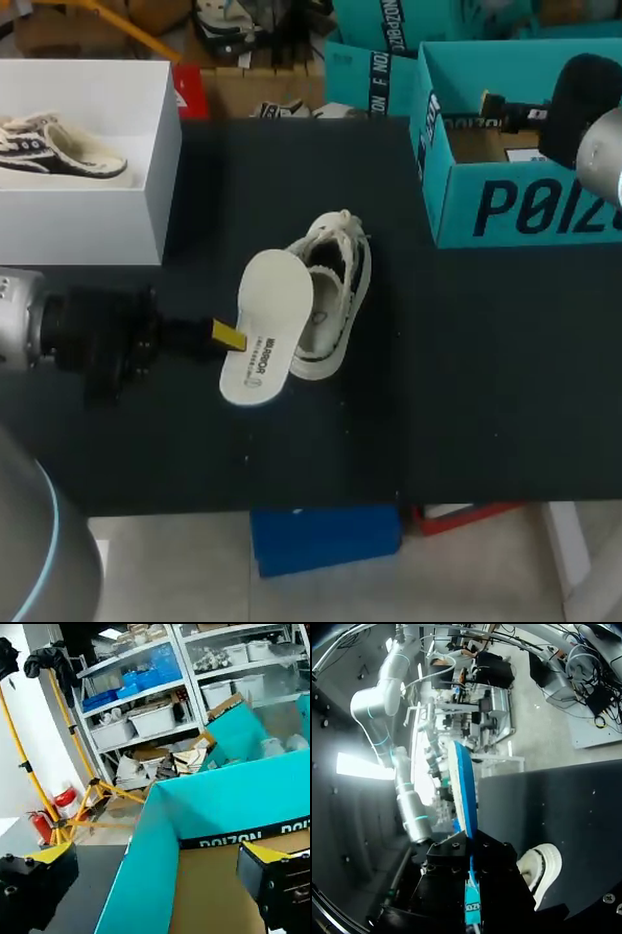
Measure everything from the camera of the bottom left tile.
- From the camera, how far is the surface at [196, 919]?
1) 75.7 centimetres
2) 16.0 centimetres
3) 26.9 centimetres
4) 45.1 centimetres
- 3) 26.9 centimetres
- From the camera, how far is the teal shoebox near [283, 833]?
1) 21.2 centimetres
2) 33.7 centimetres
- 2) 33.7 centimetres
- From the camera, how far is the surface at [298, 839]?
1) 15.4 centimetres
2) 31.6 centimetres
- 2) 31.6 centimetres
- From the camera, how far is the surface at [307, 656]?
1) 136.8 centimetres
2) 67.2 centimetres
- 1) 136.8 centimetres
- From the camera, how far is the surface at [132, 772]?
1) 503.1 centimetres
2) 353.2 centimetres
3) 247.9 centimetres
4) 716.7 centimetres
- 3) 247.9 centimetres
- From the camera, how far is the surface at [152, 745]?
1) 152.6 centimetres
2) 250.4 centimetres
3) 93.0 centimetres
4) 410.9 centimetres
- 2) 250.4 centimetres
